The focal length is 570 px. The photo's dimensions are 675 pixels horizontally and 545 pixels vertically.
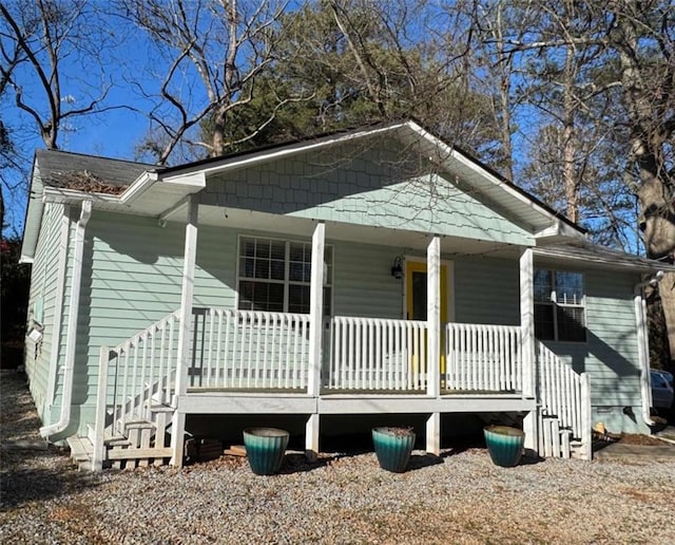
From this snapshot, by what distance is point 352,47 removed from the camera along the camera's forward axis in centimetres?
1254

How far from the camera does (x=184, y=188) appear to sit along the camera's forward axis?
22.8 ft

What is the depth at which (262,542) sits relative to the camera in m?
4.55

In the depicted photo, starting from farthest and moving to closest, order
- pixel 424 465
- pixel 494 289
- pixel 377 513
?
pixel 494 289 > pixel 424 465 > pixel 377 513

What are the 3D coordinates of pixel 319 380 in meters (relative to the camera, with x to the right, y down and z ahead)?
(-0.24, 1.43, 7.50)

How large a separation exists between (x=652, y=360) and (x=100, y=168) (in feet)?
77.9

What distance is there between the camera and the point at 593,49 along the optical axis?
11.9 metres

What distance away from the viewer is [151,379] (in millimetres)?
6793

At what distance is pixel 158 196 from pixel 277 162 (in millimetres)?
1628

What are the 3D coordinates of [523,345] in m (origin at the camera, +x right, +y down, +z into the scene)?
(2.97, 1.17, 9.04)

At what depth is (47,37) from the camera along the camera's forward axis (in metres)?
19.4

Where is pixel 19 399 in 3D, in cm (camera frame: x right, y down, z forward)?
(-650, 260, 1159)

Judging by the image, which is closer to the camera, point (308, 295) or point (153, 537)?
point (153, 537)

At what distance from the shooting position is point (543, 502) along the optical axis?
6191 millimetres

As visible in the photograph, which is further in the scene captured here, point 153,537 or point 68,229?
point 68,229

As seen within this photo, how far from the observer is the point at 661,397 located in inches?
660

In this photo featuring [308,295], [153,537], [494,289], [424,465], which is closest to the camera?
[153,537]

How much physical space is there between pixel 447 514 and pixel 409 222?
13.8ft

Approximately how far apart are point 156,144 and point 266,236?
1667cm

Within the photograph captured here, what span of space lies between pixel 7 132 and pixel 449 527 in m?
19.2

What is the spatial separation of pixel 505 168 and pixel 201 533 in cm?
1568

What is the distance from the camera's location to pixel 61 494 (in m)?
5.41

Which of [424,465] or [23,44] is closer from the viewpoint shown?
[424,465]
